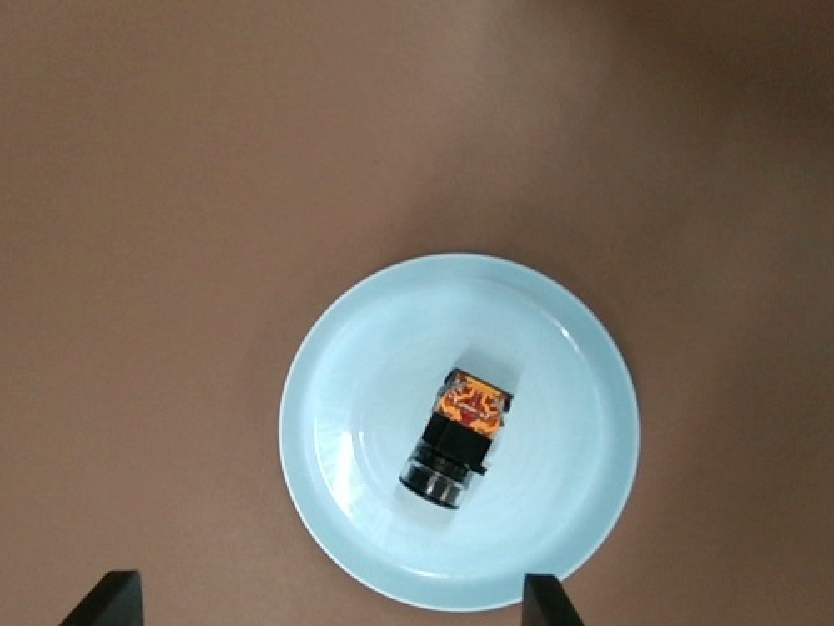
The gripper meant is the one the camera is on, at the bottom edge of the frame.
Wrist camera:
gripper to the blue plate located at <371, 366> move?? left right up down fwd back 0.008m right; 0.044m up; 0.193m forward
